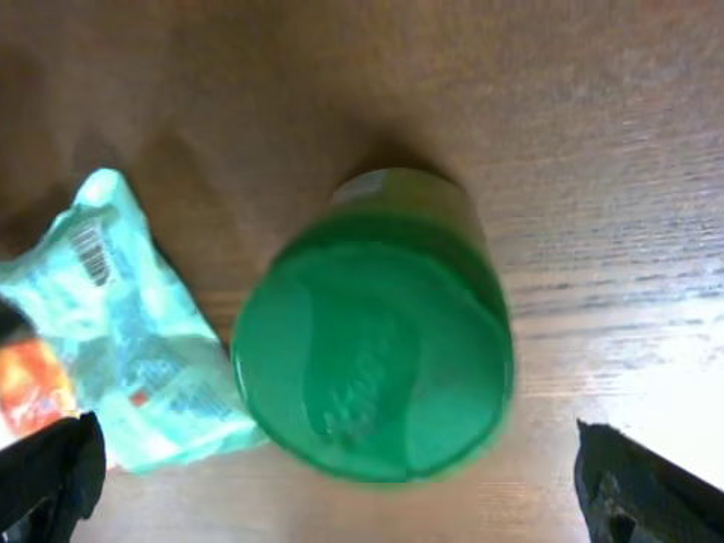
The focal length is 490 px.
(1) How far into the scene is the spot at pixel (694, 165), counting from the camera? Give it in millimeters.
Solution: 164
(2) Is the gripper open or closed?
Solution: Open
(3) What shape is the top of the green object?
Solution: The top of the green object is round.
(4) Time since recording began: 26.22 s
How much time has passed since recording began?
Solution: 26.22 seconds have passed since recording began.
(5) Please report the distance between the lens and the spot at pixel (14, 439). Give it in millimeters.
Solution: 225
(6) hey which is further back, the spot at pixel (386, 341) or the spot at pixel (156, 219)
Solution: spot at pixel (156, 219)
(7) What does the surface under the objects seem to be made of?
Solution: Wood
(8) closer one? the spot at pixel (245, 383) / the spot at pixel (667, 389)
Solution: spot at pixel (245, 383)
